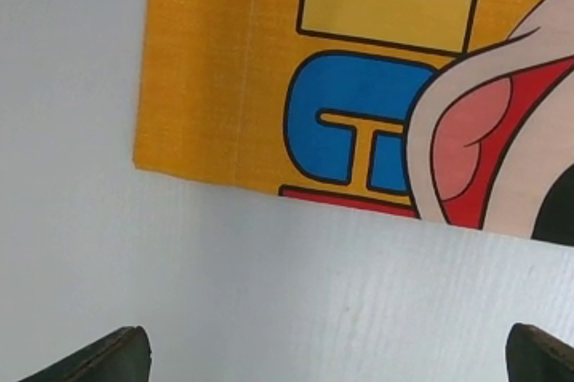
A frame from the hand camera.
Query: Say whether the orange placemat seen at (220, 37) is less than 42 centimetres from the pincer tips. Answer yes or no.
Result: Yes.
